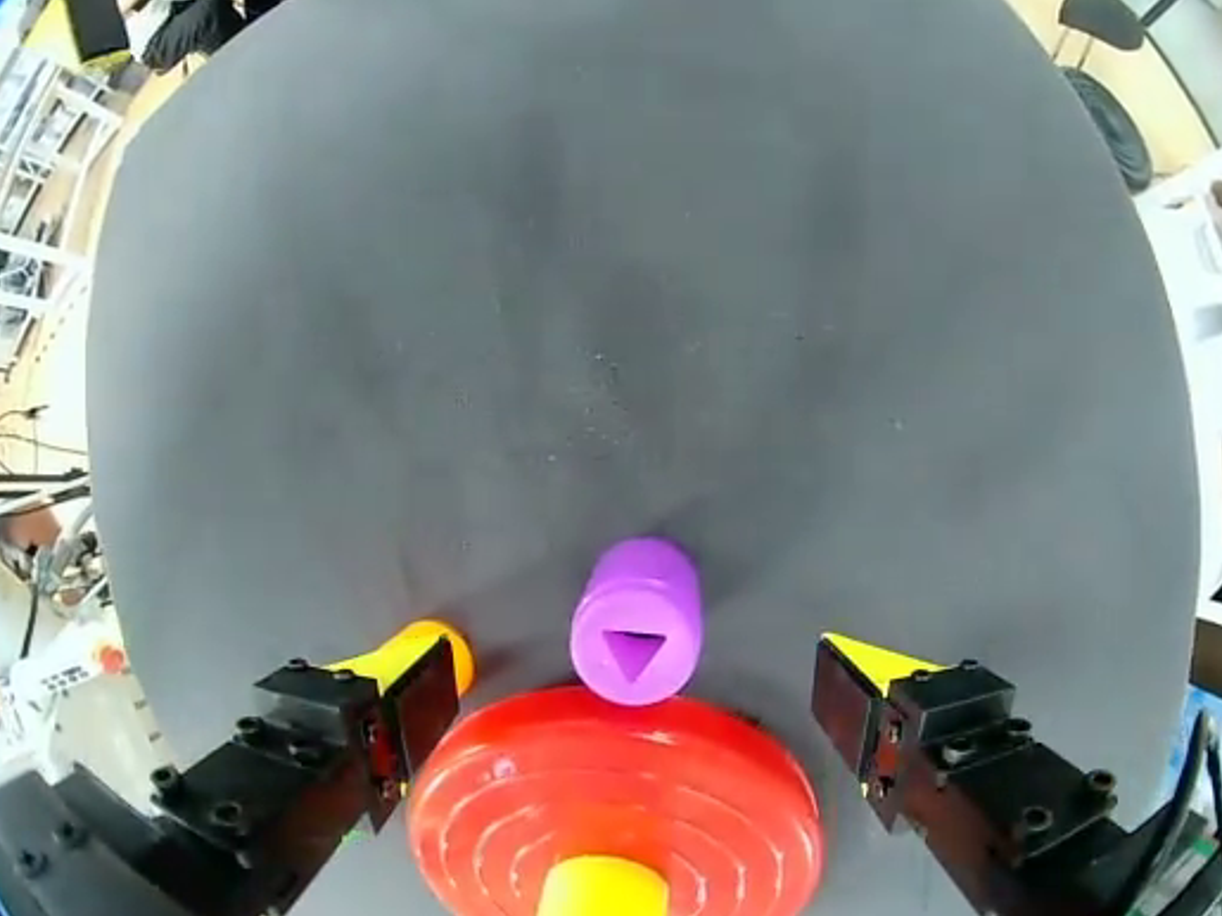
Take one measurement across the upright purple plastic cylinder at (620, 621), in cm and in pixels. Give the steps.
True size ≈ 2.9 cm
Edge pixels: (573, 621), (701, 621)
Apparent size = 701 - 573 = 128 px
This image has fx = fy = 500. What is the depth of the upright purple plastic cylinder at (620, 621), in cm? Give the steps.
Depth = focal length · true size / apparent size = 500 · 2.9 / 128 = 11.3 cm
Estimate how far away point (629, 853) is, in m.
0.136
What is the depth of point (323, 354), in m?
0.165
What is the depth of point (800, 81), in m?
0.152
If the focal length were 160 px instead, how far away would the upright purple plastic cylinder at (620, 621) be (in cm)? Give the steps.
Depth = focal length · true size / apparent size = 160 · 2.9 / 128 = 3.6 cm
